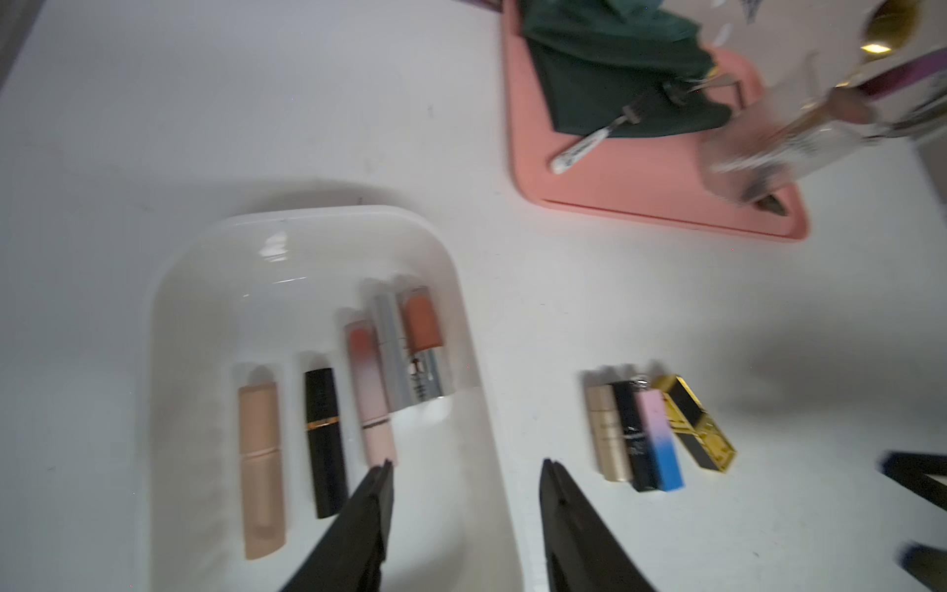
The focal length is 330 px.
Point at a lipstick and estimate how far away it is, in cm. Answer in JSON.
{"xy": [425, 342], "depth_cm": 23.0}
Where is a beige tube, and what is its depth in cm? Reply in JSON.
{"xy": [261, 465], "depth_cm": 18.7}
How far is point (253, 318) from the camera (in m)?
0.22
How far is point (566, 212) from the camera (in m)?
0.32
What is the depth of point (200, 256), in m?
0.18
